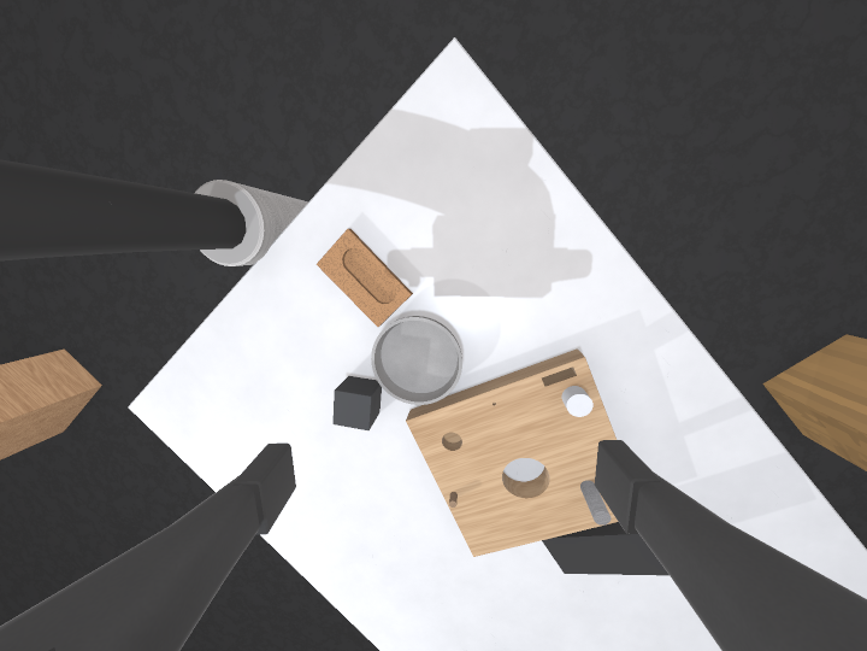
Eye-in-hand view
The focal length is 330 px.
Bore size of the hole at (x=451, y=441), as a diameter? About 2.3 centimeters
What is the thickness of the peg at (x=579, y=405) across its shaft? About 2.5 centimeters
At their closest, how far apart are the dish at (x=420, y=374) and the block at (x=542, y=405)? About 0.7 centimeters
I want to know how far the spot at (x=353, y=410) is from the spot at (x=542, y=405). About 20.3 centimeters
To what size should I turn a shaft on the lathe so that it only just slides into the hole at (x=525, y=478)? About 5.2 centimeters
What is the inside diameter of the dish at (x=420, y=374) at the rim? About 9.4 centimeters
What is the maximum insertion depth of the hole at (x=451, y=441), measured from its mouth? About 1.5 centimeters
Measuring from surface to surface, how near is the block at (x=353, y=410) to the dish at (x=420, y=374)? About 0.6 centimeters
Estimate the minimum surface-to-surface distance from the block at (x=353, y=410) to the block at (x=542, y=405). About 3.7 centimeters
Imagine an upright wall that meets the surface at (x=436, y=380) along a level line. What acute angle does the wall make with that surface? About 89 degrees
